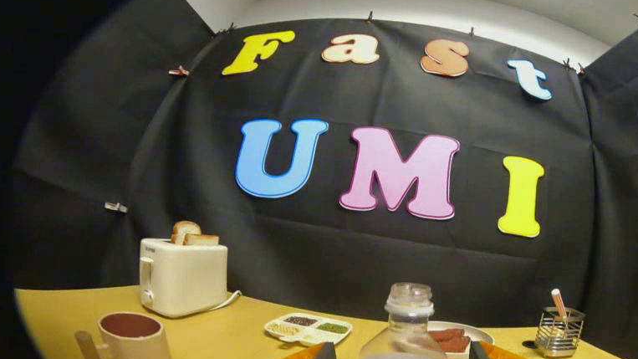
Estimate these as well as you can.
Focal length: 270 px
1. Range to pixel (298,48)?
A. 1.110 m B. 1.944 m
A
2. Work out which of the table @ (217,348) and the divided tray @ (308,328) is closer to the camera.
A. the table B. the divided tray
A
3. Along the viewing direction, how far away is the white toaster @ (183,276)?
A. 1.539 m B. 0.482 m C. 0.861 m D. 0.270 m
B
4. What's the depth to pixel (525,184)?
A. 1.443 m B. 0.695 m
B
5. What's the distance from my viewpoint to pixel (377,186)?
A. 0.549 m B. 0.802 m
B
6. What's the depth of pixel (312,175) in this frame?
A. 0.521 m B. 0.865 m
B
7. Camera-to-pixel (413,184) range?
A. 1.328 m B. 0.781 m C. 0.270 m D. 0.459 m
B
